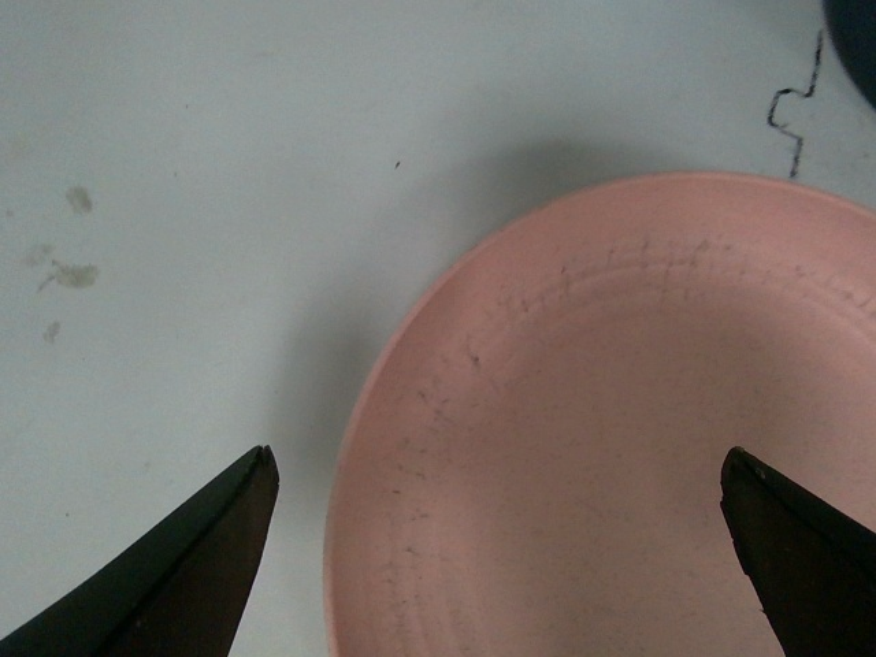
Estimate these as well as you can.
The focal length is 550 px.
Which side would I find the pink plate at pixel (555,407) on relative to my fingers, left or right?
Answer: Right.
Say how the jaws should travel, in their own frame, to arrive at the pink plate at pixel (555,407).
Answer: Right: 3.0 cm, down: 4.1 cm and forward: 6.7 cm.
